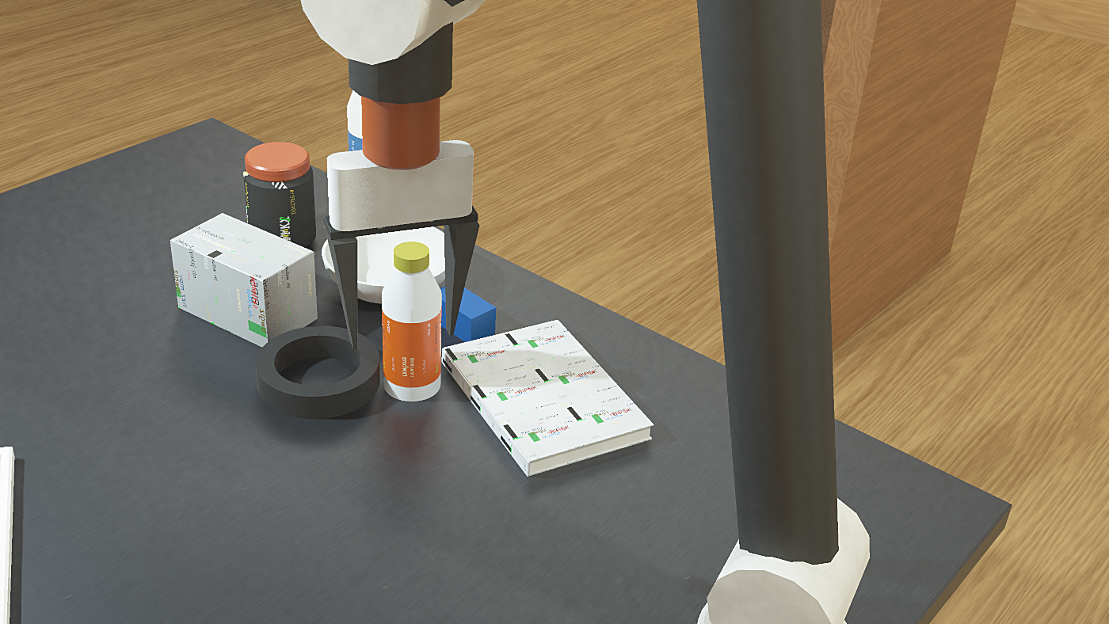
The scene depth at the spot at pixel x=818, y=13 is 0.651 meters.
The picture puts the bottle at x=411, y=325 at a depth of 1.078 meters.
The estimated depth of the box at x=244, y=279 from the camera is 1.145 meters.
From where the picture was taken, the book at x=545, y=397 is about 1.112 meters away.
